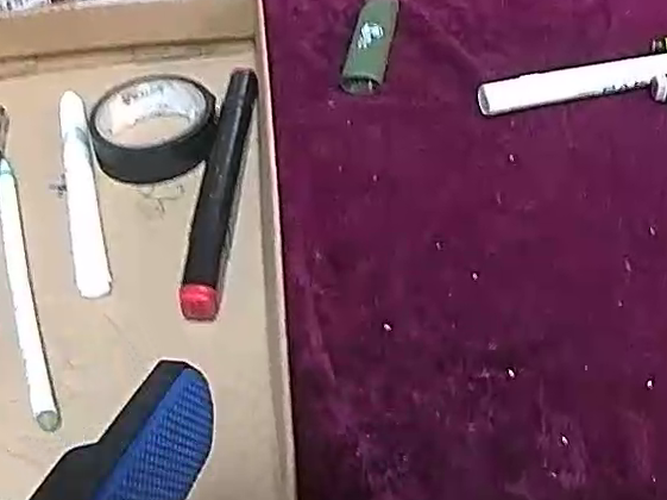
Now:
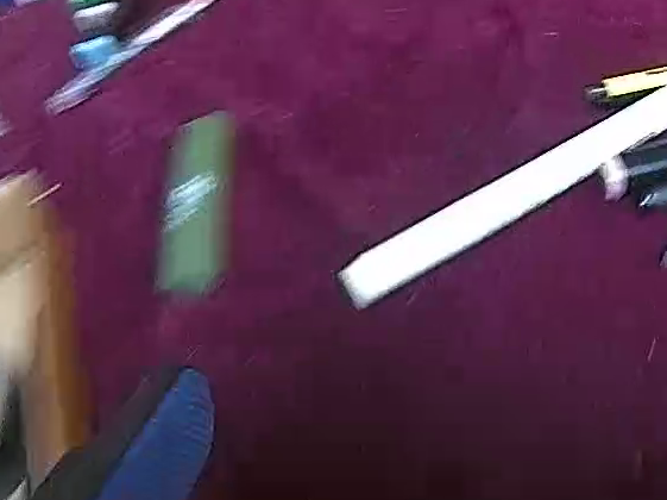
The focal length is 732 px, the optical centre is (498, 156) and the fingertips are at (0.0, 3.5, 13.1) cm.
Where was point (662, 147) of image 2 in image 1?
out of view
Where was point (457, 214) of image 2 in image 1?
[551, 78]
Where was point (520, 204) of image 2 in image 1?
[597, 86]
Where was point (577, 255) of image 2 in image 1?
[630, 122]
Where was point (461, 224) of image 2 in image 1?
[554, 86]
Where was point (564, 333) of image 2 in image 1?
[615, 157]
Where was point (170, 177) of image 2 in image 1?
[353, 22]
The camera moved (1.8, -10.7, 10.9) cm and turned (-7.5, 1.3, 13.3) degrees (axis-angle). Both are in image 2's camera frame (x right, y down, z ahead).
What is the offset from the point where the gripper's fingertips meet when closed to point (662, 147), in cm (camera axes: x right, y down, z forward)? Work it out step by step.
In image 1: out of view, so can't triangulate
Depth ~ 25.3 cm
Right of the camera = (x - centre x) * depth / focal length = (662 - 498) * 25.3 / 732 = 5.7 cm
Down from the camera = (y - centre y) * depth / focal length = (147 - 156) * 25.3 / 732 = -0.3 cm
From the fingertips = (right, down, depth) - fingertips = (5.7, -0.3, 25.3) - (0.0, 3.5, 13.1) = (5.7, -3.8, 12.2) cm
Between the fingers? no
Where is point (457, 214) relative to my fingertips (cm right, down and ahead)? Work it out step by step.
In image 1: (551, 78)
Lens distortion: small
Without the rotation = (551, 78) rotated by (7.5, -1.3, -13.3) degrees = (504, -28)
Disparity in y = -28 - 214 = -242 px
Pixels from centre = -28 - 156 = -184 px
Depth = (focal length * move down - pixels from centre * move ahead) / disparity = (732 * (-10.7) - (-184) * 10.9) / (-242) = (-7832.4 - (-2005.6)) / (-242) = -5826.8 / (-242) = 24.1 cm
Right of the camera = (x - centre x) * depth / focal length = (457 - 498) * 24.1 / 732 = -1.3 cm
Down from the camera = (y - centre y) * depth / focal length = (214 - 156) * 24.1 / 732 = 1.9 cm
From the fingertips = (right, down, depth) - fingertips = (-1.3, 1.9, 24.1) - (0.0, 3.5, 13.1) = (-1.3, -1.6, 11.0) cm
Between the fingers? no
